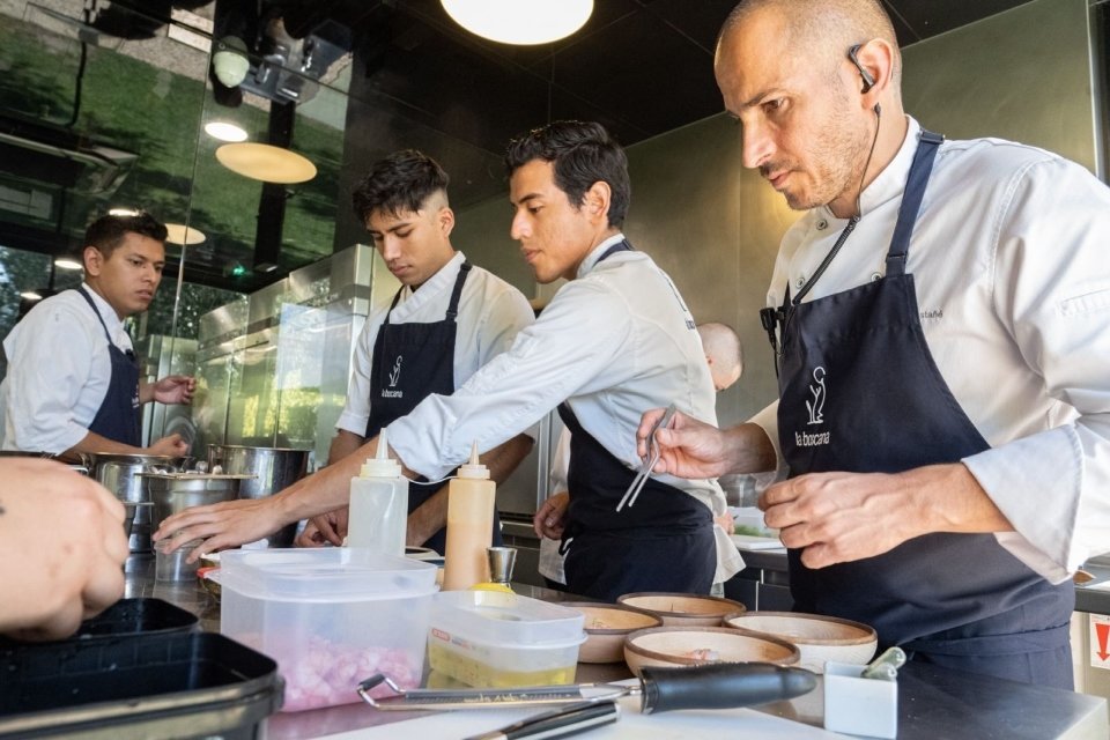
In this image, is the beige ceramic bowl @ x=703, y=648 over 50 centimeters away from the camera? (yes/no)
yes
Tell me the distance from the viewpoint to the point at x=1078, y=256. [cm] Reply in plain English.
Approximately 90.3 centimeters.
Compute the depth of the plastic storage container @ x=328, y=616 in camera coordinates. [cm] Reply in plain English.
It's roughly 75.9 centimeters from the lens.
Length of the straight line joining the stacked ceramic bowl @ x=811, y=636 and the metal tweezers @ x=488, y=696? [cm] Reply in plain English.
My estimate is 35.4 centimeters.
Note to self: check how much farther the point at x=867, y=404 is from the camera than the metal tweezers @ x=488, y=696. [cm] Reply in plain English.
Just about 30.5 centimeters.
Checking: how far is the beige ceramic bowl @ x=703, y=648 from the plastic storage container @ x=328, y=616? [cm] Reply in plain English.
approx 32.8 centimeters
Give me the direct distance from the point at x=926, y=193 to the point at x=1078, y=256. [cm] Reply in plain English.
21.3 centimeters
